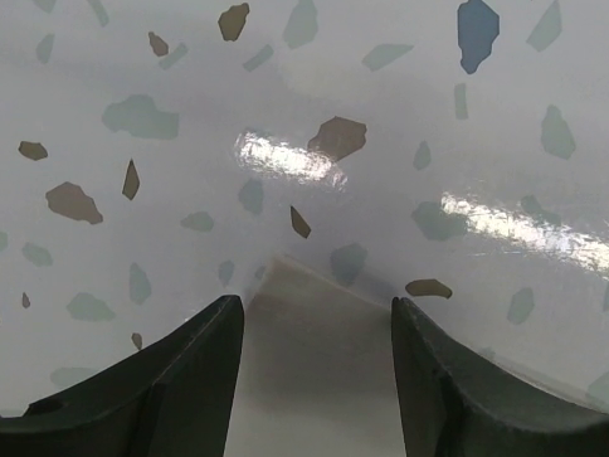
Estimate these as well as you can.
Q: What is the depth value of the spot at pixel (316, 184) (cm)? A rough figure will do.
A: I'd estimate 15 centimeters.
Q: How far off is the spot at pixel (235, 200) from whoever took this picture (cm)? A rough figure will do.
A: It's 16 centimeters away.
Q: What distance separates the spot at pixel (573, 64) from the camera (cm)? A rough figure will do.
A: Estimated at 14 centimeters.
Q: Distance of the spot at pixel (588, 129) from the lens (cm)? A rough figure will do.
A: 14 centimeters from the camera.
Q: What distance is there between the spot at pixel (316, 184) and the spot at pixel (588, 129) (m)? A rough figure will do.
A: 0.08 meters
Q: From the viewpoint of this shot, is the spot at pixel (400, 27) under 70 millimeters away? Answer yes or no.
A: No.
